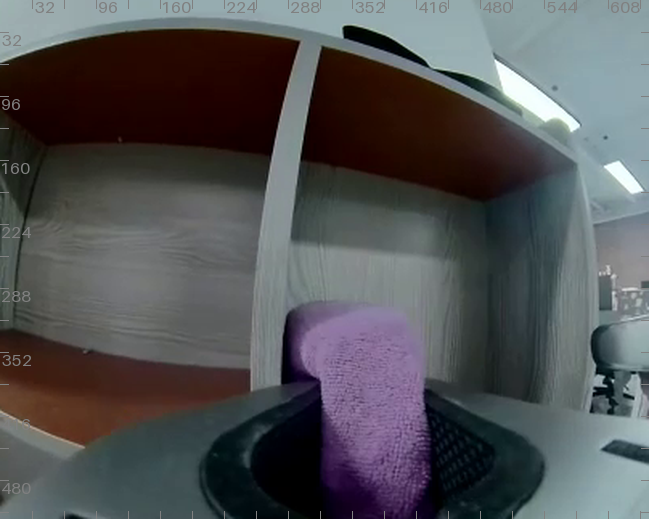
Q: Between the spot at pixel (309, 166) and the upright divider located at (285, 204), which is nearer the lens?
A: the upright divider located at (285, 204)
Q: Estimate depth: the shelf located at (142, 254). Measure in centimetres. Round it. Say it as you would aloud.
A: twenty centimetres
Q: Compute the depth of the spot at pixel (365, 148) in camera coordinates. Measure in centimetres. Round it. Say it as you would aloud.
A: twenty centimetres
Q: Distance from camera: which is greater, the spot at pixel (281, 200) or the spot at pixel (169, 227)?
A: the spot at pixel (169, 227)
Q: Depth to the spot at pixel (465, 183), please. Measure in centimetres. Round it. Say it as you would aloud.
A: twenty-four centimetres
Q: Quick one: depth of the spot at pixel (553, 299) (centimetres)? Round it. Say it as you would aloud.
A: seventeen centimetres
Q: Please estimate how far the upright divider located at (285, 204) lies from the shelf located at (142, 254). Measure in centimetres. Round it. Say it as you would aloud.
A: nineteen centimetres
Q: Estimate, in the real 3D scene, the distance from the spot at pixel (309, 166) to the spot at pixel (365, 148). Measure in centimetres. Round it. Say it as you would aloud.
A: six centimetres
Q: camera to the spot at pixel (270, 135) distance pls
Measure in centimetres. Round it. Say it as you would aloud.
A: twenty centimetres
